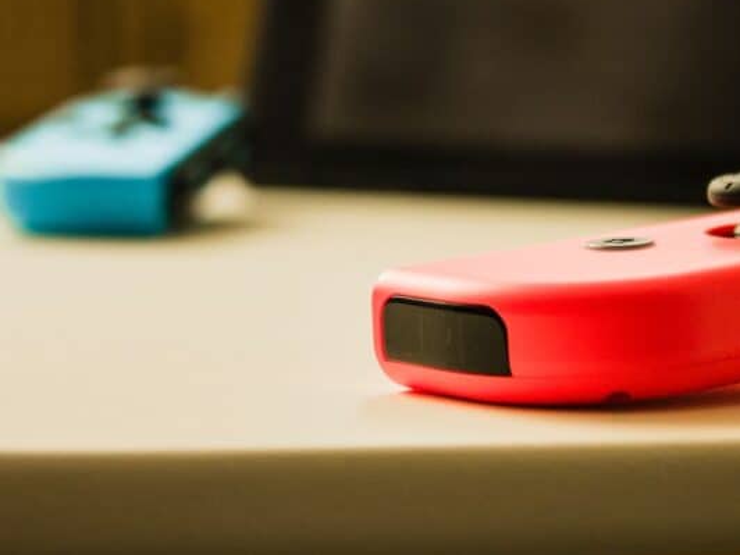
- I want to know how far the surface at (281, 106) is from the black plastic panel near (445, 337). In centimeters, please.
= 17.1
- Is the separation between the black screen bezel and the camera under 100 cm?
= Yes
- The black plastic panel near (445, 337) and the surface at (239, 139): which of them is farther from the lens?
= surface at (239, 139)
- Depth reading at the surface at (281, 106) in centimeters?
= 48.5
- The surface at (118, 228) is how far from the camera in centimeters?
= 43.2
